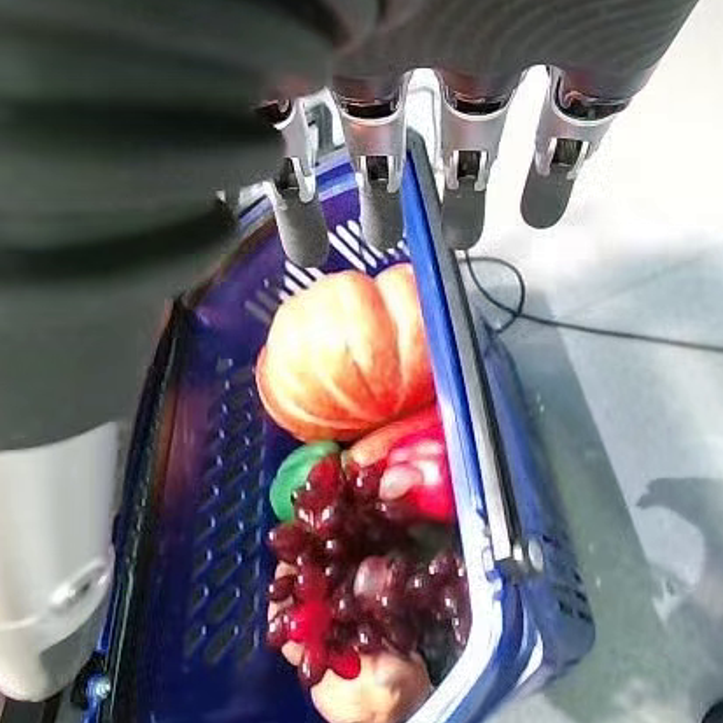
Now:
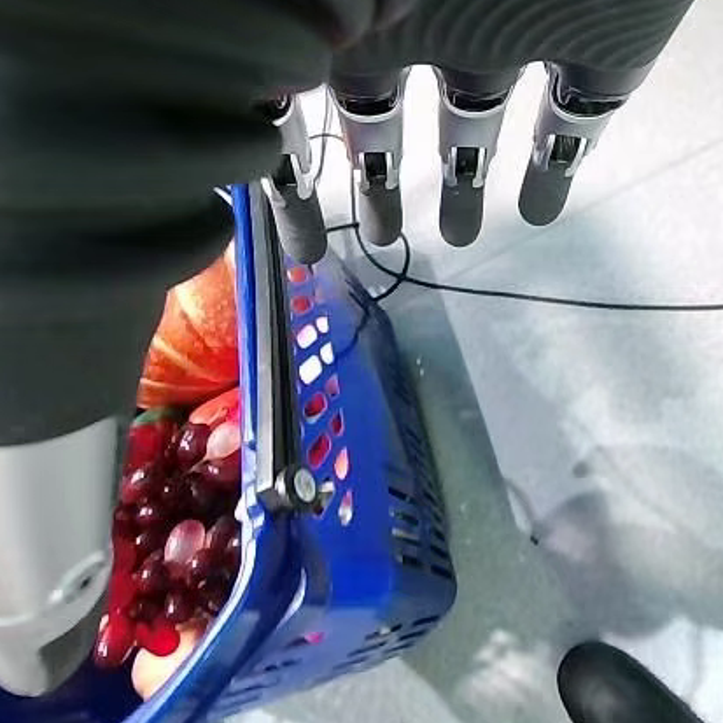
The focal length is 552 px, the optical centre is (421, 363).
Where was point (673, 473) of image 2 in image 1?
out of view
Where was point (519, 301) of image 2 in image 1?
[645, 343]
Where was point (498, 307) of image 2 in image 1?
[622, 347]
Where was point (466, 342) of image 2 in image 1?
[589, 382]
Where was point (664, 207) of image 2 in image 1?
out of view
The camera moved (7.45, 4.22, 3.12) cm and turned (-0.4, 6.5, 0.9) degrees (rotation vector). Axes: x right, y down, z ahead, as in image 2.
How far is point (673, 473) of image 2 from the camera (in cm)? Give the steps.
Match in image 1: out of view, so can't triangulate
Depth by eye ≈ 53.3 cm
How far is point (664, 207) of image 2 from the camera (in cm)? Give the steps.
Match in image 1: out of view, so can't triangulate
Depth by eye ≈ 64.9 cm
